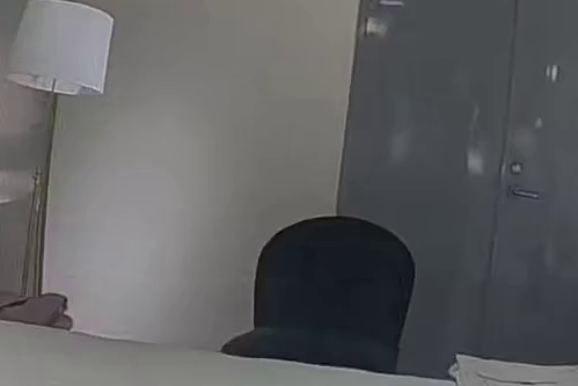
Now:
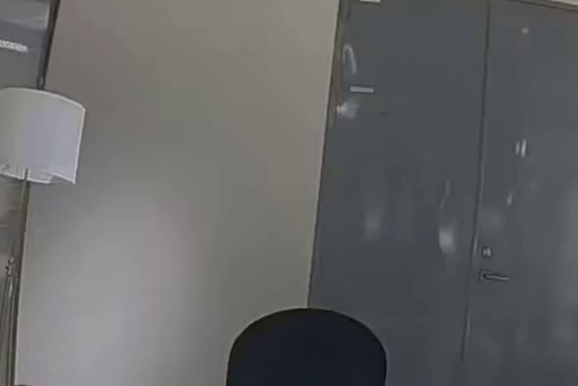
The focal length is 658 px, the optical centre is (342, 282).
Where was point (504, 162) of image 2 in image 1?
[535, 80]
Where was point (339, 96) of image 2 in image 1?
[369, 12]
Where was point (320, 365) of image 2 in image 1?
[348, 276]
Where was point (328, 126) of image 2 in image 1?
[357, 41]
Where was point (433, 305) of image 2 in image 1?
[461, 220]
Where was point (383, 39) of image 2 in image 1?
out of view
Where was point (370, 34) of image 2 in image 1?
out of view
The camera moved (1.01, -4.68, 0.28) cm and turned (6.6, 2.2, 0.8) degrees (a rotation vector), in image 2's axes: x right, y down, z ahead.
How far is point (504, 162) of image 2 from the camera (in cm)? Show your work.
Match in image 1: (535, 80)
Lens distortion: too large to triangulate
Depth ≈ 289.0 cm
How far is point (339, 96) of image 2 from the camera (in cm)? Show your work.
Match in image 1: (369, 12)
Lens distortion: too large to triangulate
Depth ≈ 286.4 cm
